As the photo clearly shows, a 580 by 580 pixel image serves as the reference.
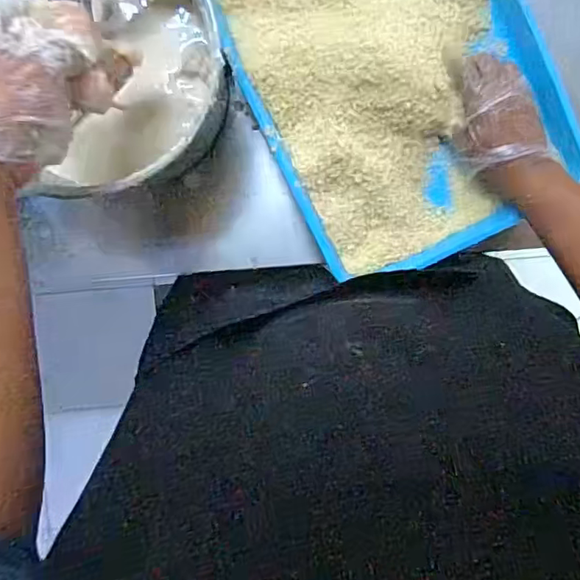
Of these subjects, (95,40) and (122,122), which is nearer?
(95,40)

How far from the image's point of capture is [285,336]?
0.453 m

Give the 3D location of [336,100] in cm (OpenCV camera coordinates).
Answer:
(5.0, -19.9, 53.5)

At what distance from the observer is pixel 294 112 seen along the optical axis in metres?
0.543

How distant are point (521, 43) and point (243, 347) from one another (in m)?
0.424

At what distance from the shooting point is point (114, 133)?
0.547 meters

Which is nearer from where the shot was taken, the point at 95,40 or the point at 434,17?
the point at 95,40

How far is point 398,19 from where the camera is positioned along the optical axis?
1.676ft

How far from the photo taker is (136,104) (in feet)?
1.810

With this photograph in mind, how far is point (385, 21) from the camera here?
50.8 centimetres

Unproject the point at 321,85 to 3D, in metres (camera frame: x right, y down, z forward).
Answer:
(0.035, -0.214, 0.536)

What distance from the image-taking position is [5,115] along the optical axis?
34.2 cm

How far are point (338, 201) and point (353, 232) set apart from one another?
0.036 metres

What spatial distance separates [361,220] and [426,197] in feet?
0.247

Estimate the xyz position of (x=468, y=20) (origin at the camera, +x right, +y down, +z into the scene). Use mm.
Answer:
(194, -296, 533)

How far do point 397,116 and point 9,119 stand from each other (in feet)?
1.095

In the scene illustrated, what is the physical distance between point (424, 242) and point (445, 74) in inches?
6.88

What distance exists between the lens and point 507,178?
50.4 cm

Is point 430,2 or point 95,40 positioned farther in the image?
point 430,2

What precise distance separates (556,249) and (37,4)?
45.8 cm

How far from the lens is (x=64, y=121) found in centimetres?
37.3
